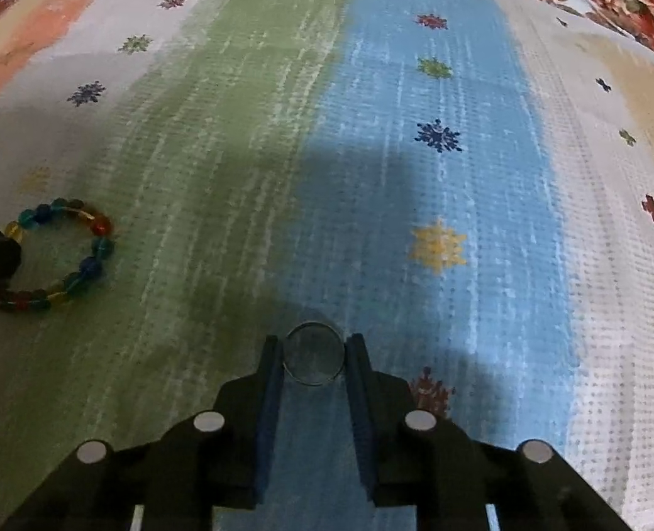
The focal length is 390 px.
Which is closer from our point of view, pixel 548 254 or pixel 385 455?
pixel 385 455

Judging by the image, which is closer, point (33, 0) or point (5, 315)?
point (5, 315)

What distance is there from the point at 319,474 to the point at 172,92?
0.187m

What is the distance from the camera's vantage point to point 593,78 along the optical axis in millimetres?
217

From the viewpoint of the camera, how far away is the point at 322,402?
0.119 metres

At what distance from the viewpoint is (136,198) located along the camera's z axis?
148 millimetres

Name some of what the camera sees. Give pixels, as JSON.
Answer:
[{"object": "clear ring", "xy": [314, 354]}]

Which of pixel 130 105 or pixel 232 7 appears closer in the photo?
pixel 130 105

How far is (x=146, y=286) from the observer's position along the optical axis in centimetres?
13.3

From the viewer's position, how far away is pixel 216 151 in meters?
0.160

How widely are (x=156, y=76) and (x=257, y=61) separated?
5.8 centimetres

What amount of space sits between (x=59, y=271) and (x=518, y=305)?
0.606 feet

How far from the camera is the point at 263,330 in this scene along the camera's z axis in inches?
5.07

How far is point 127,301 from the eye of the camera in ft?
0.427

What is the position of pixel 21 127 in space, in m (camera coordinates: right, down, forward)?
(-0.180, -0.081, 0.164)

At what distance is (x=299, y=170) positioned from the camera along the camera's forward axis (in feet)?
0.516

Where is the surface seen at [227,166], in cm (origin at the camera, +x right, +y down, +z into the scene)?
(-4.2, -4.2, 15.7)

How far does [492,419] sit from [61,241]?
0.184 m
